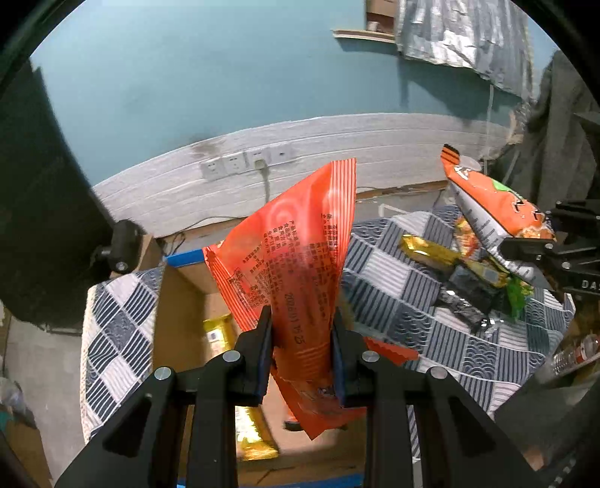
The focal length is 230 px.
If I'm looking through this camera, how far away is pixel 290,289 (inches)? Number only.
3.8

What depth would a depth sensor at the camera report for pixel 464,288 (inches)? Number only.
11.6

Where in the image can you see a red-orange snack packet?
296,255

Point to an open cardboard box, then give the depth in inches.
180,300, 12.2 in

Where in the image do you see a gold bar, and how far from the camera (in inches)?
428,248, 13.5 in

